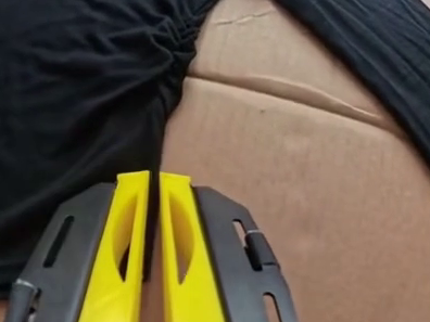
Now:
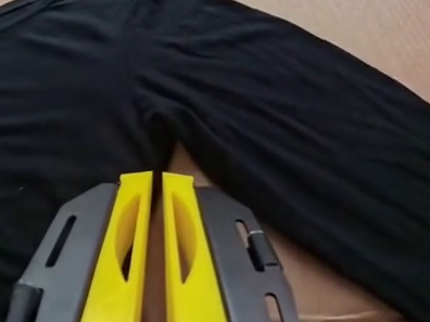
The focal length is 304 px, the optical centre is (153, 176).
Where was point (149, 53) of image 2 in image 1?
out of view
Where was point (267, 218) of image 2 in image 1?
[314, 29]
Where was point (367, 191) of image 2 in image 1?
[389, 46]
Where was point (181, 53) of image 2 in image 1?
out of view
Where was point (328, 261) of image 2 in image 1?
[353, 70]
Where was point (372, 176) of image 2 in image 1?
[395, 41]
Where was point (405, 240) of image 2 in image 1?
[413, 86]
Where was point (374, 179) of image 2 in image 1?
[395, 43]
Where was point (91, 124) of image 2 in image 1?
out of view
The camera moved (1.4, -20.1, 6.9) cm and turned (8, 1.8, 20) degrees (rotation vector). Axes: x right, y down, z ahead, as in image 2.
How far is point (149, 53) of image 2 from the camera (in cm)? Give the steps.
Same point in image 1: out of view, so can't triangulate
Estimated depth ≈ 33.7 cm
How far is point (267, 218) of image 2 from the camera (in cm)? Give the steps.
Same point in image 1: (314, 29)
Lens distortion: too large to triangulate
Estimated depth ≈ 23.9 cm
